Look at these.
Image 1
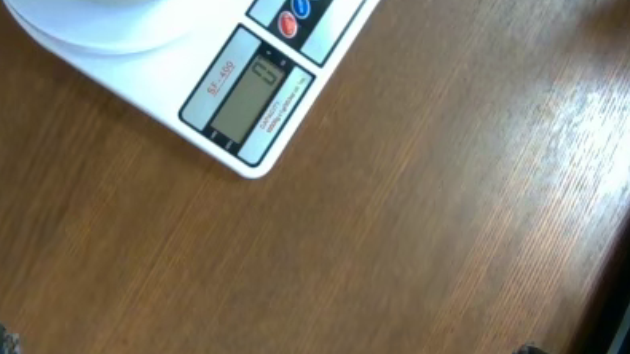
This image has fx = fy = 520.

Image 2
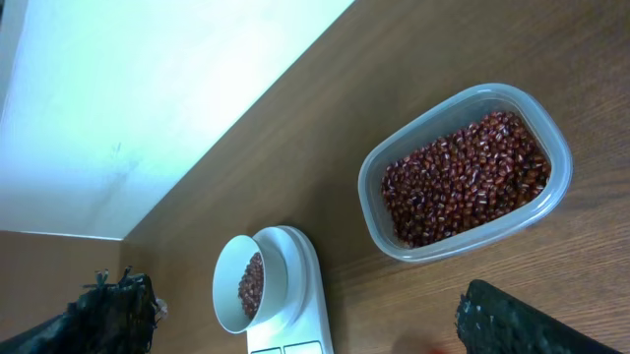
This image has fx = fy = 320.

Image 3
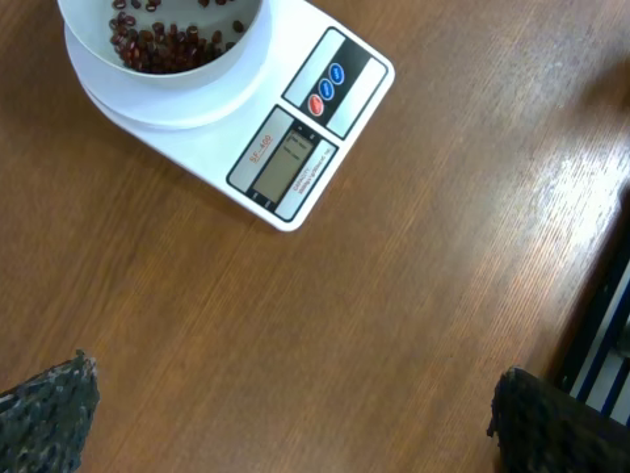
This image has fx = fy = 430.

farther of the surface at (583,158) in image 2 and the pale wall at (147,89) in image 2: the pale wall at (147,89) in image 2
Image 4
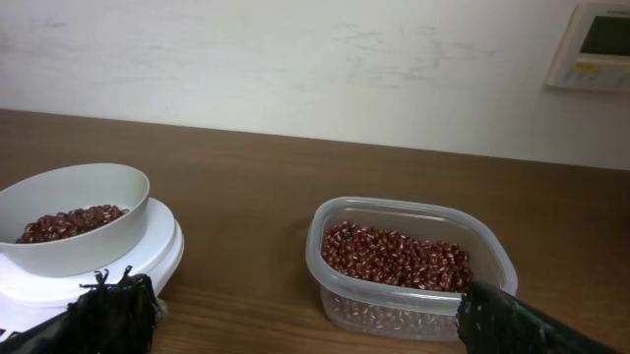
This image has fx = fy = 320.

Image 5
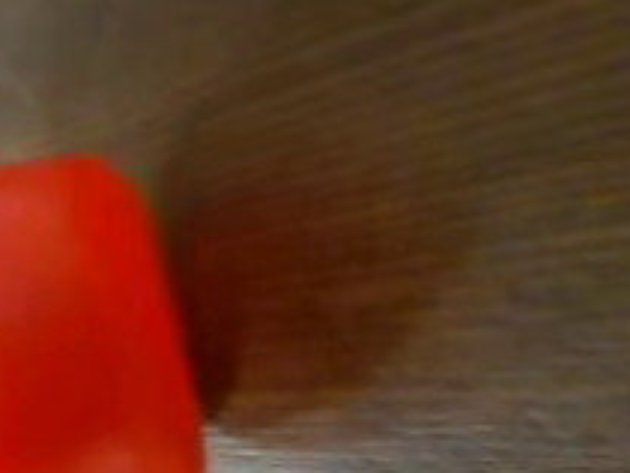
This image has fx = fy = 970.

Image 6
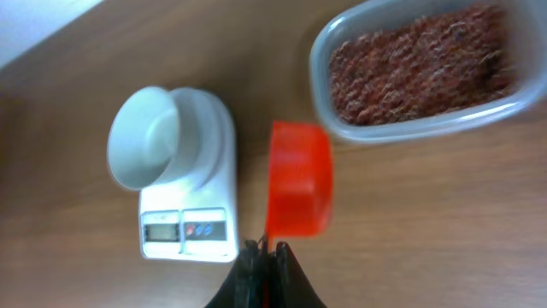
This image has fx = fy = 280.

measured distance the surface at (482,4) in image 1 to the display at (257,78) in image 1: 6 inches
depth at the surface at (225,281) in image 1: 12 inches
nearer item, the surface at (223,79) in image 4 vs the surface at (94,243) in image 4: the surface at (94,243) in image 4
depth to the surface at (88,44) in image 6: 23 inches
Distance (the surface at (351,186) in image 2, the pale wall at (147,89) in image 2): 17 inches
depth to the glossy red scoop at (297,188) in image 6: 4 inches
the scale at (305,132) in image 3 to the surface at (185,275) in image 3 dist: 5 inches
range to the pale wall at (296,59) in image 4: 22 inches
